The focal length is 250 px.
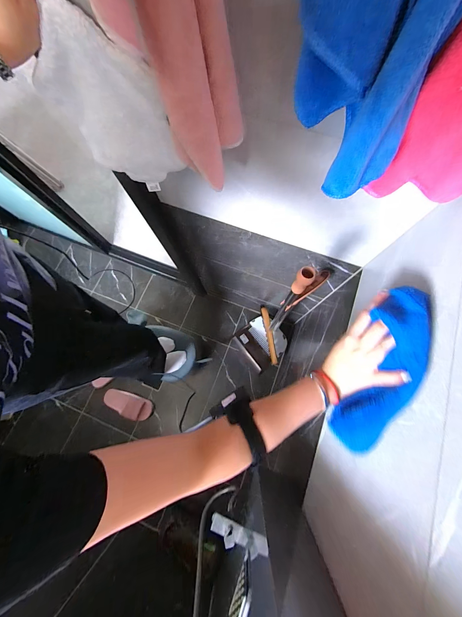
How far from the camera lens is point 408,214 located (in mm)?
371

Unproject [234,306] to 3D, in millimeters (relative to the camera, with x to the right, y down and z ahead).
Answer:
(20, -25, 1466)

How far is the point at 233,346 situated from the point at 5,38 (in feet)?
4.205

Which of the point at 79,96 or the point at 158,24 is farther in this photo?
the point at 79,96

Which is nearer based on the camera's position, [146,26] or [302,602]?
[146,26]

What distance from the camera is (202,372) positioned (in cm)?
138.8

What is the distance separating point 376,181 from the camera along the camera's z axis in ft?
0.856

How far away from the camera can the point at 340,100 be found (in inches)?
7.92

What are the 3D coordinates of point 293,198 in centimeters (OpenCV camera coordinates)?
(11.6, -20.9, 43.9)

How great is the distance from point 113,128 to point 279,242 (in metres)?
0.406

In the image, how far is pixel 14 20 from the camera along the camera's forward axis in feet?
0.864

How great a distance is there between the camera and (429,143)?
0.685 ft

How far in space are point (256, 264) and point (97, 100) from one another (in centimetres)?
56.7

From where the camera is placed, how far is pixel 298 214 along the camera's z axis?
0.480m

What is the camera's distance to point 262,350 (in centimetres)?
133.9

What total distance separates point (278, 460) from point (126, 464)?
40.8 centimetres

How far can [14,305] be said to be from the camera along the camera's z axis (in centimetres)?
24.9

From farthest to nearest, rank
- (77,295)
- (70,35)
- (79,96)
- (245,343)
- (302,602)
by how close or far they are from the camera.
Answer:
(245,343), (77,295), (302,602), (79,96), (70,35)

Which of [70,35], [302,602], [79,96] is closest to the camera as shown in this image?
[70,35]

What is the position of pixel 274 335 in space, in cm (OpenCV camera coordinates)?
(23.1, 12.5, 130.5)

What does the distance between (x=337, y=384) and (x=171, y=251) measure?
784 mm

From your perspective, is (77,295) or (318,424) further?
(77,295)

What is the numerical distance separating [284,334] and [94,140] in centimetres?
110.8
